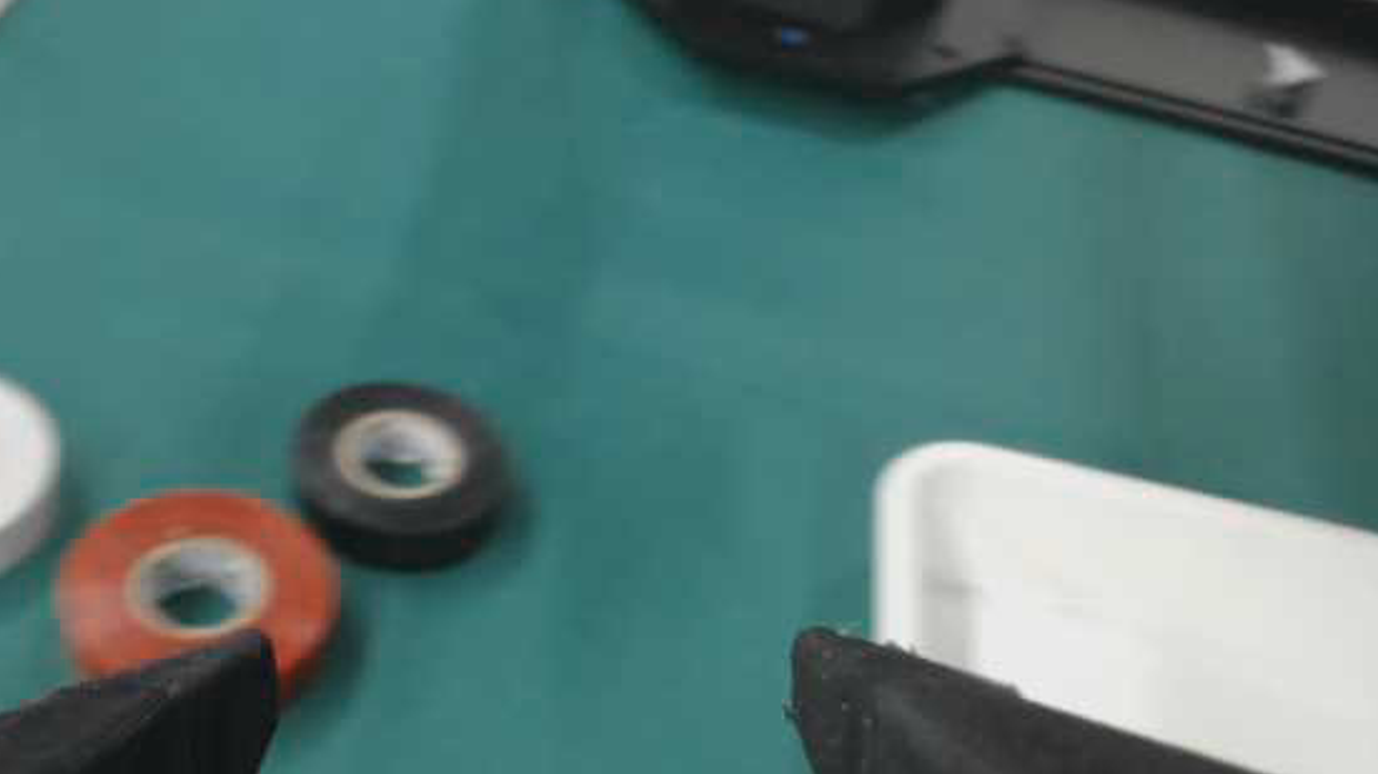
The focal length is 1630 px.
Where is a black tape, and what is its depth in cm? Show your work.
Position in the image: (399, 529)
Edges: (294, 475), (507, 475)
Size in the image = 507 - 294 = 213 px
Physical size: about 6.3 cm
Depth = focal length * physical size / size in the image = 1630 * 6.3 / 213 = 48.2 cm
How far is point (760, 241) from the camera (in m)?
0.604
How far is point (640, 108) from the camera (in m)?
0.646
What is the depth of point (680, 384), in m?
0.546
